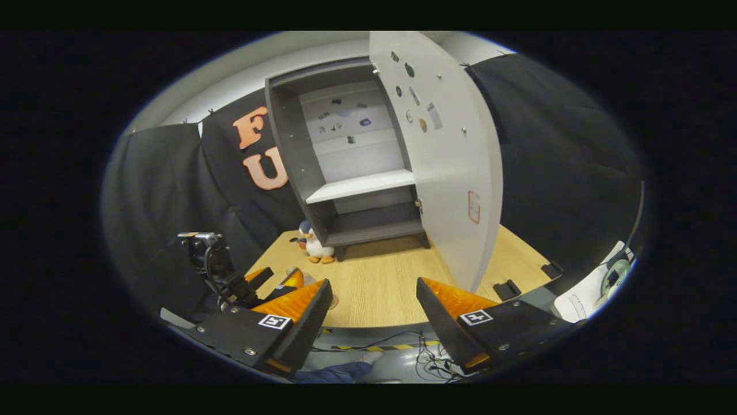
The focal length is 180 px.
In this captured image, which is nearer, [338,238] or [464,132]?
[464,132]

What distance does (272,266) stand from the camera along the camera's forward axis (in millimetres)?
786

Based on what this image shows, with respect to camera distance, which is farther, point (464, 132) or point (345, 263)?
point (345, 263)

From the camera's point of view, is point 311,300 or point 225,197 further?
point 225,197

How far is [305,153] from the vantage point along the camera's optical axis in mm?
643

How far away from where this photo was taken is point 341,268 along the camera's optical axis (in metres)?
0.67

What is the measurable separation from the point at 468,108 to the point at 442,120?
79 mm

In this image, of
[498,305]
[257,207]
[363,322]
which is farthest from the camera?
[257,207]

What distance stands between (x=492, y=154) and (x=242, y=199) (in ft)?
4.23

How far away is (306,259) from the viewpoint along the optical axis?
0.79m

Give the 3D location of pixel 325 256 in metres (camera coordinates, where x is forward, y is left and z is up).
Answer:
(0.737, 0.192, -0.173)

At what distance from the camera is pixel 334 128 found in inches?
28.11

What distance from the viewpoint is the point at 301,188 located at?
1.870 feet

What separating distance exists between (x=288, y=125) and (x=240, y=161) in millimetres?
656

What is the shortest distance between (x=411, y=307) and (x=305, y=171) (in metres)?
0.65

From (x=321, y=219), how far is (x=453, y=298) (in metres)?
0.66

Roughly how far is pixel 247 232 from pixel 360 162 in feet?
3.23

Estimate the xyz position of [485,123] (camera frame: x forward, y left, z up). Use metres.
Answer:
(0.104, -0.110, 0.105)

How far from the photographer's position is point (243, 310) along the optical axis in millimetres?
66

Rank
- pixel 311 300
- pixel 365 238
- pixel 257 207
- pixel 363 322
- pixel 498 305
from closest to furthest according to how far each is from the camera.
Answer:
pixel 498 305 → pixel 311 300 → pixel 363 322 → pixel 365 238 → pixel 257 207

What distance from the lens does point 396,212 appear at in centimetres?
83.4

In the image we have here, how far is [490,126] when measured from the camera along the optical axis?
0.10 meters

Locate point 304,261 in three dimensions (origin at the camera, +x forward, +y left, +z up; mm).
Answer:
(768, 307, -218)
